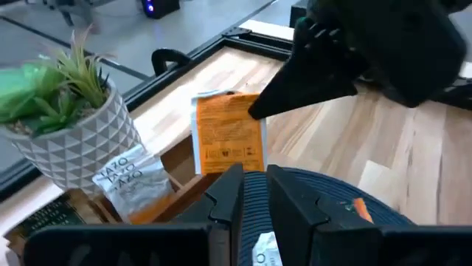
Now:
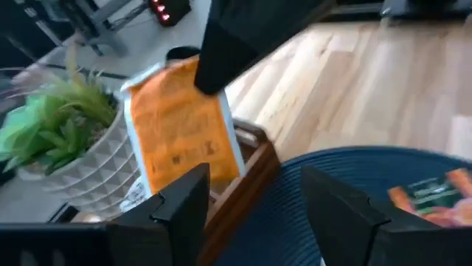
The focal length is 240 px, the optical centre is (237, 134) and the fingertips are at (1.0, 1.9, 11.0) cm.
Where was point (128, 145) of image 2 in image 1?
[112, 127]
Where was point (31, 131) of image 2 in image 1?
[27, 95]
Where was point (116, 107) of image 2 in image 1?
[107, 92]
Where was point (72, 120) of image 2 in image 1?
[67, 94]
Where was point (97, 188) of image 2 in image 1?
[74, 158]
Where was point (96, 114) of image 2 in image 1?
[90, 94]
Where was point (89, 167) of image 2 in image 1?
[74, 138]
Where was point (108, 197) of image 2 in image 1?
[80, 169]
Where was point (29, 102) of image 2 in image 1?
[27, 68]
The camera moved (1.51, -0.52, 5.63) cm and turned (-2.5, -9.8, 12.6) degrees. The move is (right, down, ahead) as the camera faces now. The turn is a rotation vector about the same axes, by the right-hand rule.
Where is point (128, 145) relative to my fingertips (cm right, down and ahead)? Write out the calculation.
Match in image 1: (112, 127)
Lens distortion: small
Corrected for the turn = (112, 127) rotated by (2.5, 9.8, -12.6) degrees = (160, 139)
Shift in x = 160 − 128 = 32 px
Pixels from centre = 160 − 237 = -77 px
Depth = (focal length × move right − pixels from centre × move ahead) / shift = (240 × 1.51 − (-77) × 5.63) / 32 = (362.4 − (-433.51)) / 32 = 795.91 / 32 = 24.9 cm
Right of the camera = (x − centre x) × depth / focal length = (128 − 237) × 24.9 / 240 = -11.3 cm
Down from the camera = (y − centre y) × depth / focal length = (145 − 134) × 24.9 / 240 = 1.1 cm
From the fingertips = (right, down, depth) − fingertips = (-11.3, 1.1, 24.9) − (1.0, 1.9, 11.0) = (-12.3, -0.8, 13.9) cm
Between the fingers? no
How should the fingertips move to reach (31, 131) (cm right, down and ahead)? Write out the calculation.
Match in image 1: (27, 95)
Lens distortion: small
Corrected for the turn = (27, 95) rotated by (2.5, 9.8, -12.6) degrees = (86, 127)
Shift in x = 86 − 31 = 55 px
Pixels from centre = 86 − 237 = -151 px
Depth = (focal length × move right − pixels from centre × move ahead) / shift = (240 × 1.51 − (-151) × 5.63) / 55 = (362.4 − (-850.13)) / 55 = 1212.53 / 55 = 22.0 cm
Right of the camera ≈ -19.2 cm
Down from the camera ≈ -0.4 cm
From the fingertips = (right, down, depth) − fingertips = (-19.2, -0.4, 22.0) − (1.0, 1.9, 11.0) = (-20.2, -2.3, 11.0) cm
Between the fingers? no
